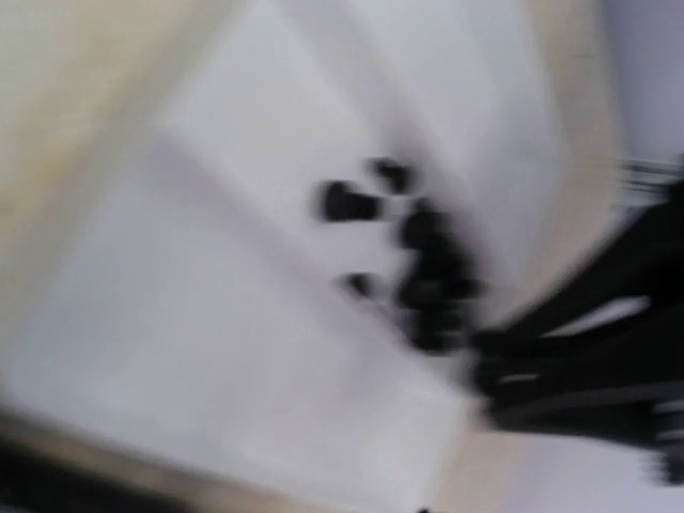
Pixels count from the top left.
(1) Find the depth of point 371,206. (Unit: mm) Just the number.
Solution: 261
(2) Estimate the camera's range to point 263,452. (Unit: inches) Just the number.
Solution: 9.6
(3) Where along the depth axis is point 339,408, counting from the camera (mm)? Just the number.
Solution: 283
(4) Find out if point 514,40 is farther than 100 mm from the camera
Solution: Yes.
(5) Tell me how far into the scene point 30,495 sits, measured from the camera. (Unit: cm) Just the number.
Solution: 14.6
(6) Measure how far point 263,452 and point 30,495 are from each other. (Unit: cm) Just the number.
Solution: 11.6
